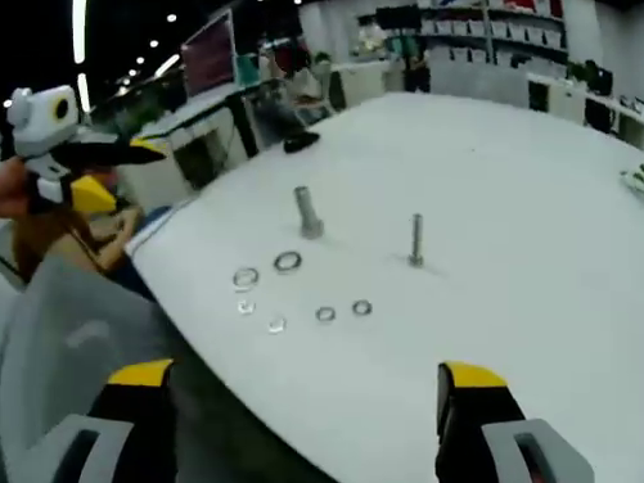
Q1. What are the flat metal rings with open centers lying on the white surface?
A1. Washers

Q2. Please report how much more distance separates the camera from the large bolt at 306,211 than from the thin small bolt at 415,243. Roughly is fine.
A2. 6 centimetres.

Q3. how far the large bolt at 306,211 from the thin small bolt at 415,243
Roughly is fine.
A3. 14 centimetres.

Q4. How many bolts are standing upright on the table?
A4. Two

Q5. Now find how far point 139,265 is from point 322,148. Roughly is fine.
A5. 47 centimetres.

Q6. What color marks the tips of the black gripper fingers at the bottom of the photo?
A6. Yellow

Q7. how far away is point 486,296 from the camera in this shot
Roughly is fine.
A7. 23 centimetres.

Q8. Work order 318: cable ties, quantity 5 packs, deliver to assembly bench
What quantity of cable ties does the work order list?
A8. The work order lists 5 packs of cable ties.

